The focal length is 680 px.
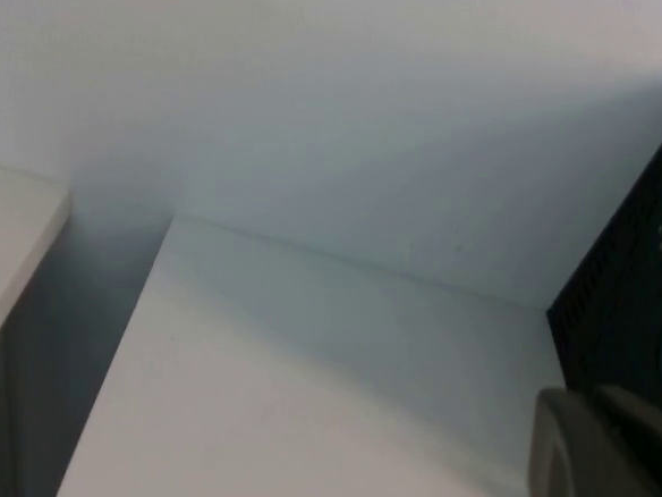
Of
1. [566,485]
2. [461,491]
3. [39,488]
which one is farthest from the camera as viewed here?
[39,488]

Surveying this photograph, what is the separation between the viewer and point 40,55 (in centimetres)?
55.2

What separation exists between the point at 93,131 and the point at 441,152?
299 mm

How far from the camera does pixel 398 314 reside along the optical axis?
2.058ft

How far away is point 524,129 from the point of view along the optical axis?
0.560 metres

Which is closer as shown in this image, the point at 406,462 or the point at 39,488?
the point at 406,462

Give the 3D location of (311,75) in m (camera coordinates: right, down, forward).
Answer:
(-0.016, -0.137, 0.544)

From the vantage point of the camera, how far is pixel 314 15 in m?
0.512

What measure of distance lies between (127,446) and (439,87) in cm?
35.0

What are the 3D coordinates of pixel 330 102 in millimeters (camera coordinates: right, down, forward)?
(-1, -118, 557)

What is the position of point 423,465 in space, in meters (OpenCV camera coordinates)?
(0.068, 0.161, 0.507)

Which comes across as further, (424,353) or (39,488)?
(39,488)

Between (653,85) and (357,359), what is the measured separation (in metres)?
0.312

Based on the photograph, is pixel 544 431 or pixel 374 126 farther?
pixel 374 126

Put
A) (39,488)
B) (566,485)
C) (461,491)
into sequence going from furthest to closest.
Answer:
(39,488) → (461,491) → (566,485)

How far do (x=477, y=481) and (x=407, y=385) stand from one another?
0.306 feet

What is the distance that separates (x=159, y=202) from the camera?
637mm

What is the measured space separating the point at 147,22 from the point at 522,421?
43.5 centimetres

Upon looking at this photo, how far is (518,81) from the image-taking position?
0.534 metres

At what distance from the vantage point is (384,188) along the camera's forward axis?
0.609 meters

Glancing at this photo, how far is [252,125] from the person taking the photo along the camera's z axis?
0.577 metres

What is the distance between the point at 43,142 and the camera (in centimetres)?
60.5

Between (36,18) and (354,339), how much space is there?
0.360 metres
